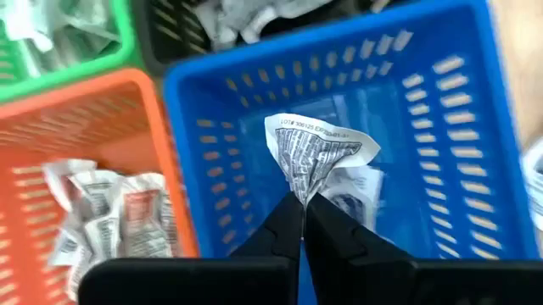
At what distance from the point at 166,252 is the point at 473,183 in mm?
148

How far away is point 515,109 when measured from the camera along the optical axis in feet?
0.46

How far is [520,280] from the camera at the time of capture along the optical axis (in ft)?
0.11

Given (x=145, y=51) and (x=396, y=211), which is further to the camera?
(x=396, y=211)

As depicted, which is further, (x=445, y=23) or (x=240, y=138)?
(x=240, y=138)

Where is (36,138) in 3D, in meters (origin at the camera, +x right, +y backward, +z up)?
(-0.114, -0.132, 0.007)

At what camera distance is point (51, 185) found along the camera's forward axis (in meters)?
0.15

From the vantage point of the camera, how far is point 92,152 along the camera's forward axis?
0.515ft

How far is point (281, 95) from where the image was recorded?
0.443 feet

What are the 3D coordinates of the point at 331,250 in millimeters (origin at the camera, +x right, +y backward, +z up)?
(15, -67, -24)

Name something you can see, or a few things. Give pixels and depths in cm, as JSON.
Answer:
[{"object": "orange bin", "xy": [76, 152], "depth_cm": 15.7}, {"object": "small white packet", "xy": [316, 157], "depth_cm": 10.5}, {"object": "blue bin", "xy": [407, 127], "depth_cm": 14.1}]

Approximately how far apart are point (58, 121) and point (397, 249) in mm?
138

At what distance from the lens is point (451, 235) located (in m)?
0.13

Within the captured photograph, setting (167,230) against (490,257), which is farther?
(167,230)

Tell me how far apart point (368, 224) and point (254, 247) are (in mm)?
98

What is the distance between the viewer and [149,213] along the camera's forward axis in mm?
149

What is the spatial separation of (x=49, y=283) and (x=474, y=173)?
212 millimetres

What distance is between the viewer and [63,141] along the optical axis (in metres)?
0.14
